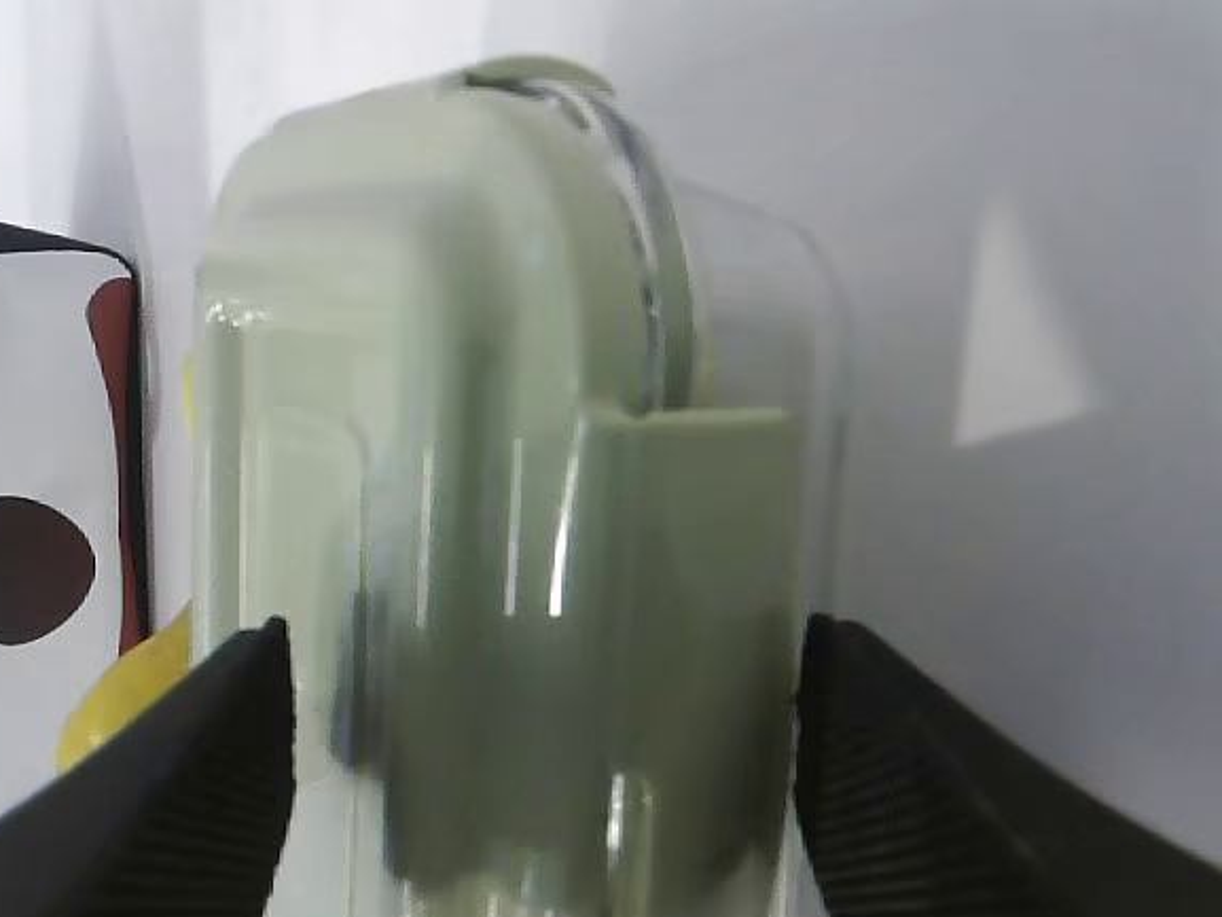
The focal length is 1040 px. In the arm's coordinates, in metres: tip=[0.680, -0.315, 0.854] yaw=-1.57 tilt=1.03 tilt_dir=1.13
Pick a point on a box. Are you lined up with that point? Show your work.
Box: at (513, 574)
Where the gripper would land if it went straight down: (538, 687)
Offset right in the image ≈ 0.020 m, ignoring height (the point only appears left of the landing spot because of the viewpoint)
Offset up in the image ≈ 0.018 m
Image right, in the arm's axes = (cos(yaw), sin(yaw)) = (cos(-1.57), sin(-1.57)) = (0.001, -1.000)
Image up, in the arm's axes = (-sin(yaw), cos(yaw)) = (1.000, 0.001)
Move = offset right × image right + offset up × image up = 0.020 × (0.001, -1.000) + 0.018 × (1.000, 0.001) = (0.018, -0.020) m
Goal = tip + move = (0.680, -0.315) + (0.018, -0.020) = (0.698, -0.335) m
Length of the move = √(0.018² + (-0.020)²) = 0.027 m
Lined up (within 0.02 m)? 0.027 ≥ 0.02, so no
